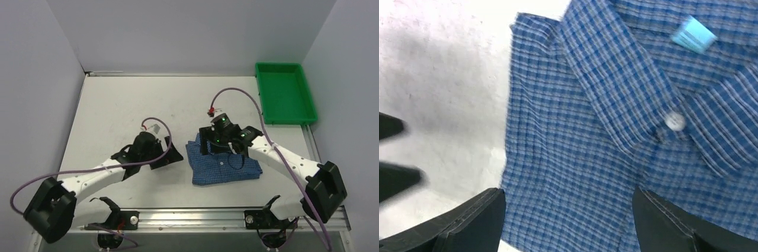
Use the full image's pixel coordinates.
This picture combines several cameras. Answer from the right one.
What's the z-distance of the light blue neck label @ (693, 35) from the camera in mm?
Approx. 177 mm.
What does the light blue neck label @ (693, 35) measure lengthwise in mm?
Approx. 22 mm.
